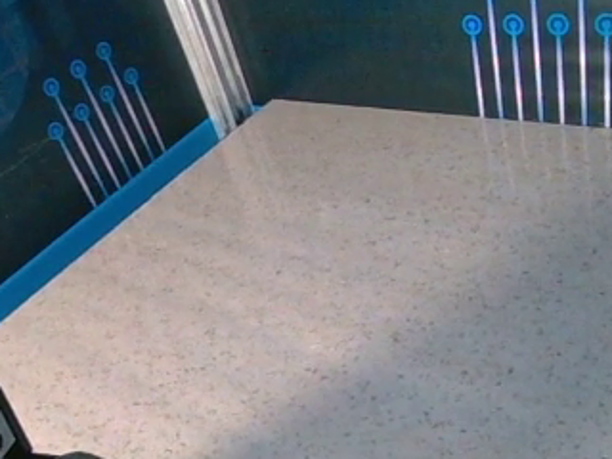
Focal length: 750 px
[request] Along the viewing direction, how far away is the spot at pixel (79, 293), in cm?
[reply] 66.5 centimeters.
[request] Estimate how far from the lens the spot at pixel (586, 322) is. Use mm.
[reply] 479 millimeters.
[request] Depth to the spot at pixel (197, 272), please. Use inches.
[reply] 25.2 inches.
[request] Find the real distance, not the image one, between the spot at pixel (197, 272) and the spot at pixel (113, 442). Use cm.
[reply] 18.5 centimeters.
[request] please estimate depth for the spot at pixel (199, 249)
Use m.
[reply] 0.668 meters.
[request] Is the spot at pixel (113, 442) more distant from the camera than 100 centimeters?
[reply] No.
